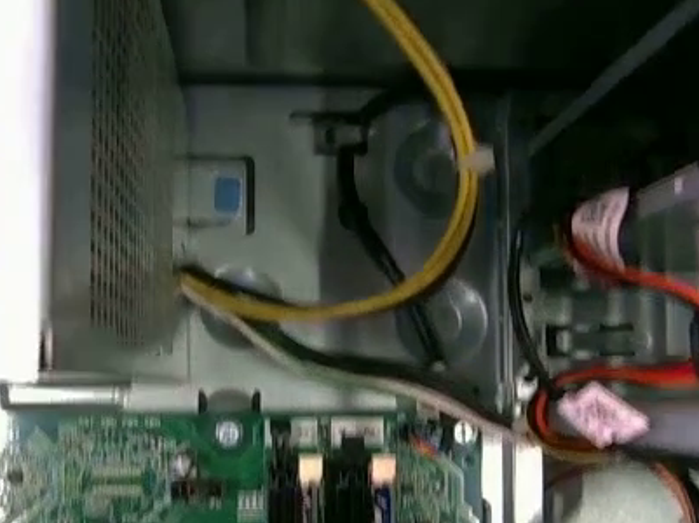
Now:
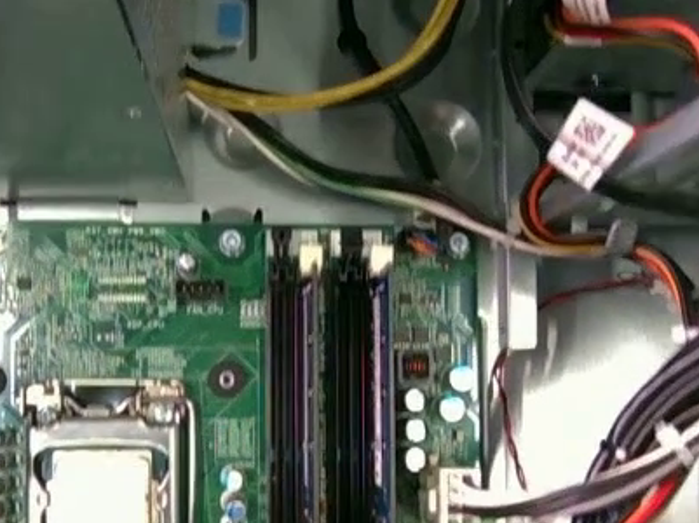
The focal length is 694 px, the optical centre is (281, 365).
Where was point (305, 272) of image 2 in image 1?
[305, 484]
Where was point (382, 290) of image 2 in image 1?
[384, 501]
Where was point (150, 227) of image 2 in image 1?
[145, 418]
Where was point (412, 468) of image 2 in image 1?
out of view
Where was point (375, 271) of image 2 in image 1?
[377, 480]
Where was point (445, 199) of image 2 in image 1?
[449, 391]
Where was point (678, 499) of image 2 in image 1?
out of view
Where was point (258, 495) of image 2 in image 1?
out of view
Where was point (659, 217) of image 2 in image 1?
hidden
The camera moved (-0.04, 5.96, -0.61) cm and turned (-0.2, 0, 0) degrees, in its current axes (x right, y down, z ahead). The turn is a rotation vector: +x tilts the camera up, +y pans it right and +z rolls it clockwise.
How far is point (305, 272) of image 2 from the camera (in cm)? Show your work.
In image 1: (305, 484)
Lens distortion: small
Corrected for the turn = (305, 484) rotated by (0.2, 0, 0) degrees = (305, 482)
Parallax in y = 482 − 272 = 210 px
Pixels from centre = 482 − 365 = 117 px
Depth = (focal length × move down − pixels from centre × move ahead) / parallax = (694 × 5.96 − 117 × (-0.61)) / 210 = (4136.24 − (-71.37)) / 210 = 4207.61 / 210 = 20.0 cm
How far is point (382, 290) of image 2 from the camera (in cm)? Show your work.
In image 1: (384, 501)
Lens distortion: small
Corrected for the turn = (384, 501) rotated by (0.2, 0, 0) degrees = (384, 498)
Parallax in y = 498 − 290 = 208 px
Pixels from centre = 498 − 365 = 133 px
Depth = (focal length × move down − pixels from centre × move ahead) / parallax = (694 × 5.96 − 133 × (-0.61)) / 208 = (4136.24 − (-81.13)) / 208 = 4217.37 / 208 = 20.3 cm
